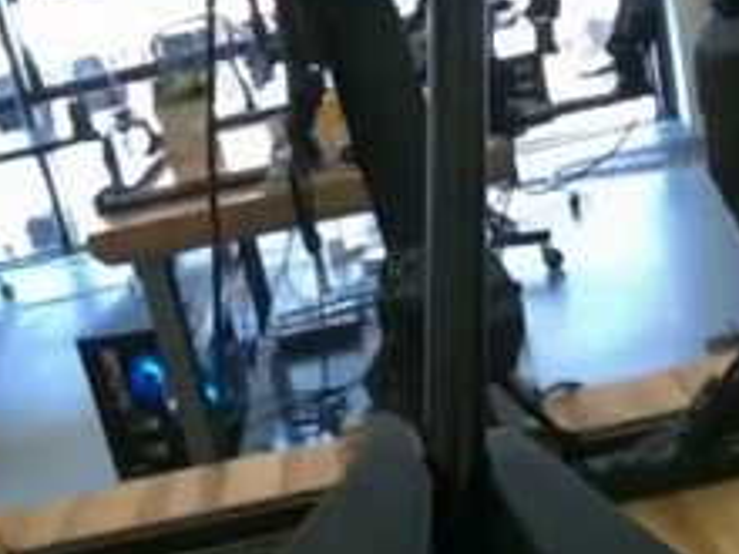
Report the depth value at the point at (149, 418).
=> 101.9 in.
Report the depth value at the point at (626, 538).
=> 3.1 in.
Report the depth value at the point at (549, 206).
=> 159.3 in.
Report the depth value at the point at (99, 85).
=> 171.1 in.
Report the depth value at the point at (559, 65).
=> 101.0 in.
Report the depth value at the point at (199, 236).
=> 78.9 in.
